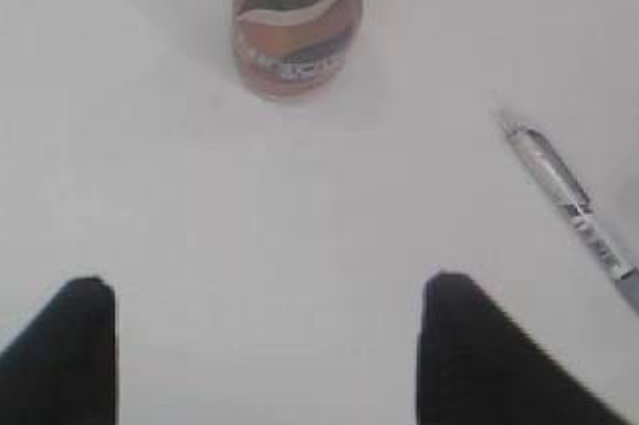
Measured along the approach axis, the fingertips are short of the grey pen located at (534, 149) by 34 cm.
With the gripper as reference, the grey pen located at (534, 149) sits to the right.
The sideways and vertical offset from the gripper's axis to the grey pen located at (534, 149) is 14 cm right and 13 cm down.
